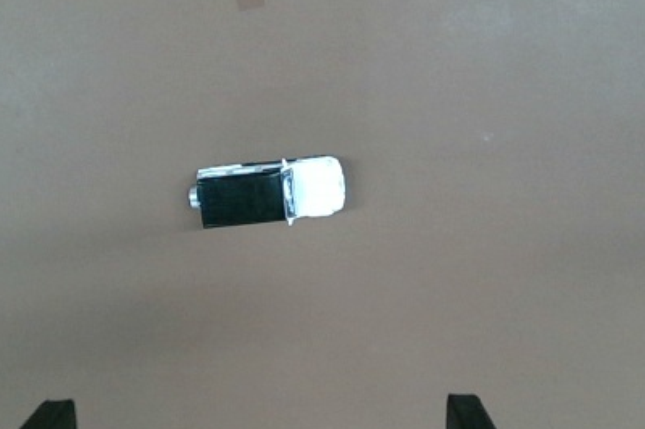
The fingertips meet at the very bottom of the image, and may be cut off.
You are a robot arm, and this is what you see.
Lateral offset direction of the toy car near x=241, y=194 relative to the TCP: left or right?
left
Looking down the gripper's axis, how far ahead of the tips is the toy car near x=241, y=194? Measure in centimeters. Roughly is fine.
approximately 37 cm
